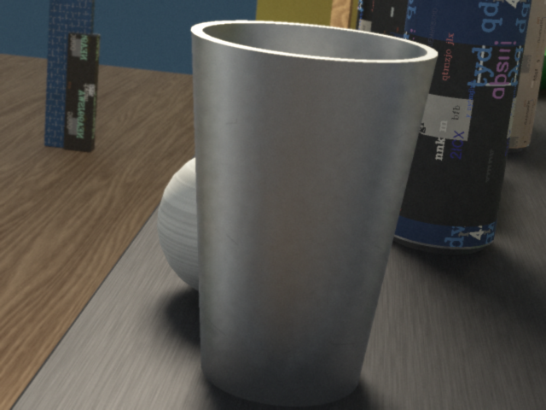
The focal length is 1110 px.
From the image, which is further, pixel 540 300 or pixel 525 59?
pixel 525 59

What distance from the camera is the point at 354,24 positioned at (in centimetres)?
517.0

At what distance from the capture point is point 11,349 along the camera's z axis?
2130mm

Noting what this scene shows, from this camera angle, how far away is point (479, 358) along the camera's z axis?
1.266 feet

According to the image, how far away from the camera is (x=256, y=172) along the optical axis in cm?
31.1

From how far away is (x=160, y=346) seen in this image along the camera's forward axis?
1.214ft

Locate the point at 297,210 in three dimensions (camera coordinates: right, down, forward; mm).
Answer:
(7, 2, 312)

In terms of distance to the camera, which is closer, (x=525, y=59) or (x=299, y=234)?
(x=299, y=234)

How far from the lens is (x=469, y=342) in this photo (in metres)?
0.398

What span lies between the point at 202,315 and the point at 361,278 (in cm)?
5.3

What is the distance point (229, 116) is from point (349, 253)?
0.053 m

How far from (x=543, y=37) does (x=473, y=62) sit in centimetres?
24.7

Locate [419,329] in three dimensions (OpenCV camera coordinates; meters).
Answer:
(0.054, 0.046, 0.406)

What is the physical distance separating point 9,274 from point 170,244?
219.2 centimetres

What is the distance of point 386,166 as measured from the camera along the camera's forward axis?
0.317 meters

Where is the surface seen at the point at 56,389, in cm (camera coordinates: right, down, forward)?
(-6.5, 5.5, 33.2)

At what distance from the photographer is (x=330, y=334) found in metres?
0.330

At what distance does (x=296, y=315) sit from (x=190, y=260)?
0.079m

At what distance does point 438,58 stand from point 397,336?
13.4 cm

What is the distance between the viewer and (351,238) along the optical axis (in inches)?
12.57

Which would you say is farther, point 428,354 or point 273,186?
point 428,354

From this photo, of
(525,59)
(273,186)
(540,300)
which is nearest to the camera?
(273,186)

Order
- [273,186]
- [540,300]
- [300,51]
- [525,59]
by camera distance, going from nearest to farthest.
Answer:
[273,186]
[300,51]
[540,300]
[525,59]
